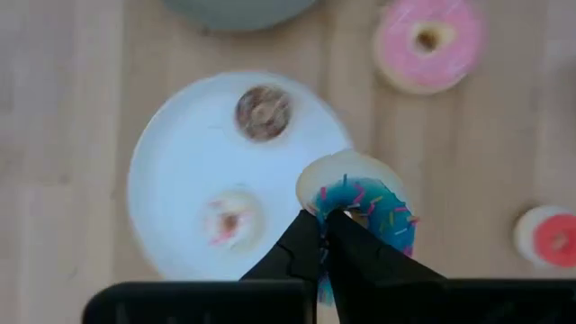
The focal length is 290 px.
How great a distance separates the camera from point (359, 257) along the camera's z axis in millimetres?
68

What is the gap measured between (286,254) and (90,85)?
301 mm

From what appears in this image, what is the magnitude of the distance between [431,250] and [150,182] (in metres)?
0.260

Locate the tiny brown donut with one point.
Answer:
[262, 112]

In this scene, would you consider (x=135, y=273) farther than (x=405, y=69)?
Yes

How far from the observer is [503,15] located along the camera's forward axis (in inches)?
10.32

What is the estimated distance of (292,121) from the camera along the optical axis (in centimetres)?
25.8

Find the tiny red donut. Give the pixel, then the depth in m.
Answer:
(551, 238), 0.240 m

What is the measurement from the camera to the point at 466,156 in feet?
0.860

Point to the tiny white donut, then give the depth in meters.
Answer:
(227,219), 0.257 meters

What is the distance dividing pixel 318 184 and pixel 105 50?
0.283m

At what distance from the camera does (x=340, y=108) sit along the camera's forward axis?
26.8cm

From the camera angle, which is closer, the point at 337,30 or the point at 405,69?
the point at 405,69

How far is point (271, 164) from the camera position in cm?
26.3

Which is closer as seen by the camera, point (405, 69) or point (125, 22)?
point (405, 69)

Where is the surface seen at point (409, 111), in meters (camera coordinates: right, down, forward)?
(0.108, -0.049, 0.265)

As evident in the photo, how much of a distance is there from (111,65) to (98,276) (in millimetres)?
204

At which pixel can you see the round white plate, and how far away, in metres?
(181, 153), 0.262 metres

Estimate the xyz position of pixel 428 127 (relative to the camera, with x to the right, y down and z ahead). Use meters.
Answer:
(0.126, -0.034, 0.264)

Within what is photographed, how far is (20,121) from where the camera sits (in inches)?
11.12

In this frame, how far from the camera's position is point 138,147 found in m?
0.258

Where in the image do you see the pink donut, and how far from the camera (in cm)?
(427, 41), 24.5 cm

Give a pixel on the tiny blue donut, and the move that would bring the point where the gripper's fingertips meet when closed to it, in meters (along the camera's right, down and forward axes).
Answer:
(364, 206), offset (0.017, -0.004, -0.005)
